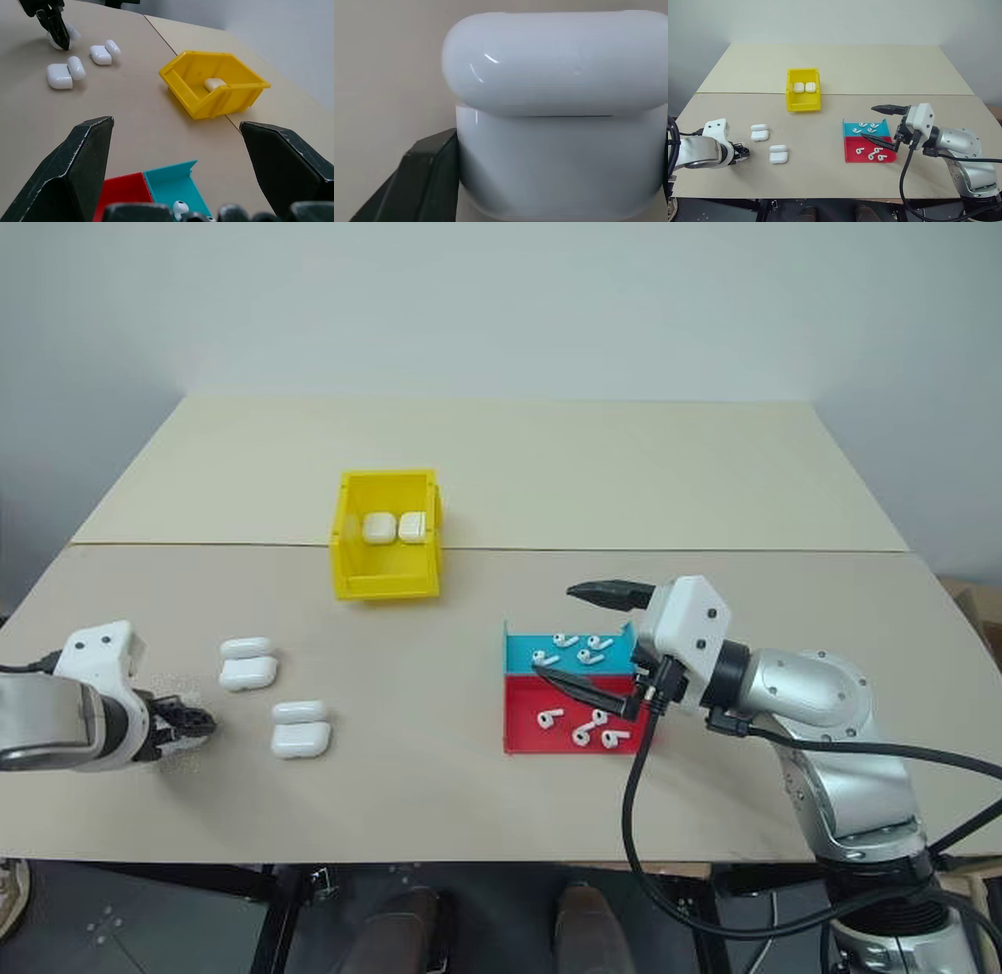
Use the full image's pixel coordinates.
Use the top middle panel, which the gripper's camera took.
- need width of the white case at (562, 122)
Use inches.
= 1.8
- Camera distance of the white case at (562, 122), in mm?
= 83
